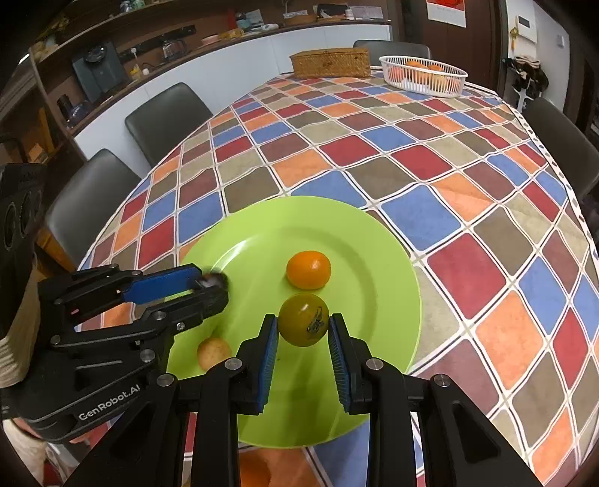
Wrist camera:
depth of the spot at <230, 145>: 381 millimeters.
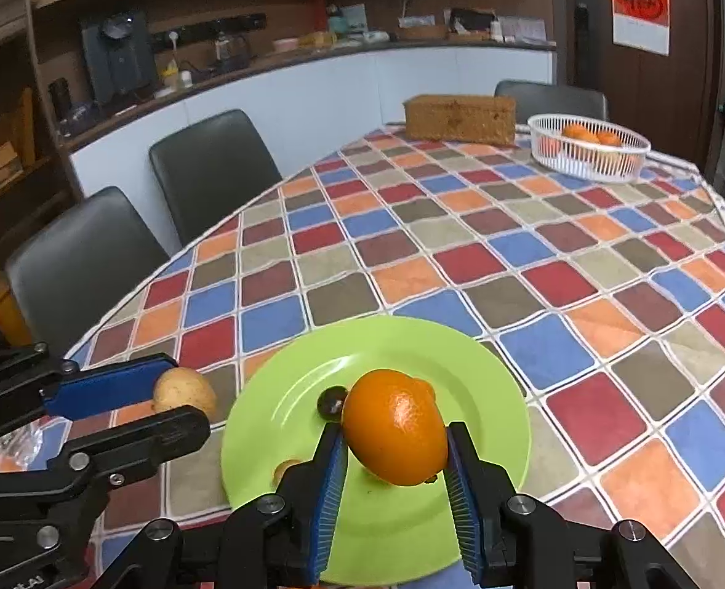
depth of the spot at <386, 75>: 1743 millimeters.
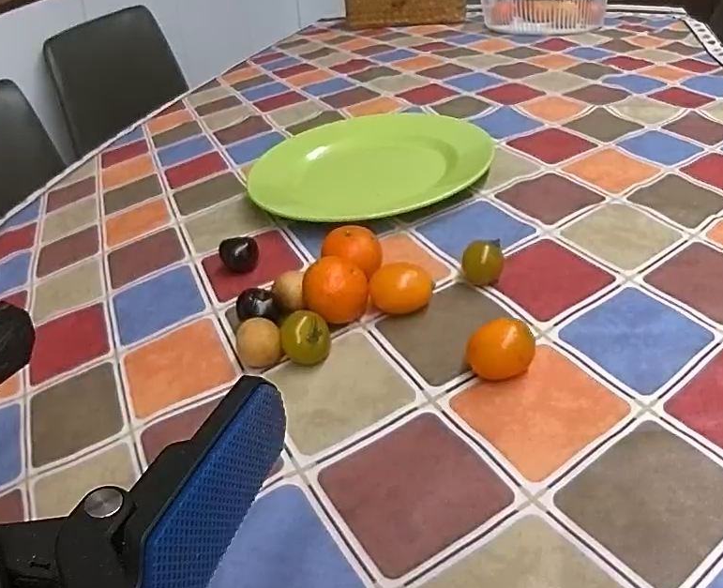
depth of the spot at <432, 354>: 314 millimeters.
